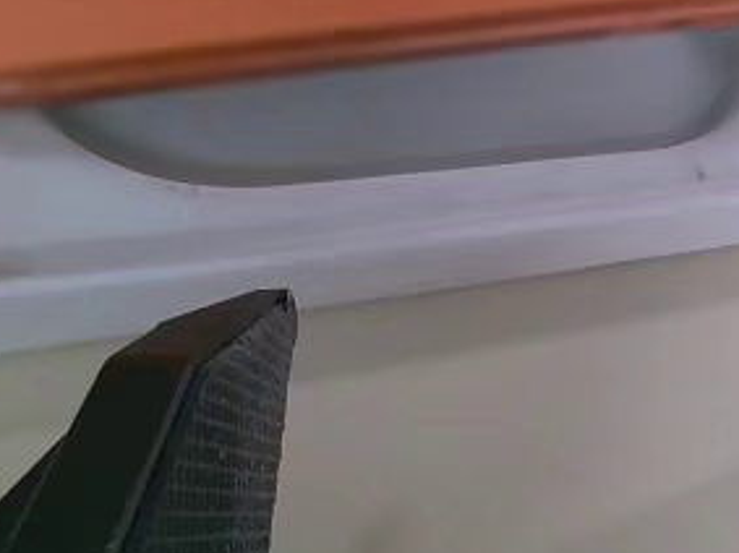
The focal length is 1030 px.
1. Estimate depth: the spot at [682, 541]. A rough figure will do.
15cm.
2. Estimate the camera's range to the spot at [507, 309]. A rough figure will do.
16cm.
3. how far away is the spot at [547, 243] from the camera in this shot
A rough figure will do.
16cm.
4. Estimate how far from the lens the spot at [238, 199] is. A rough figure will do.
16cm.
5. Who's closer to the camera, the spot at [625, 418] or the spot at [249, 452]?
The spot at [249, 452].
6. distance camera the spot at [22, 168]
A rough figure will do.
15cm.
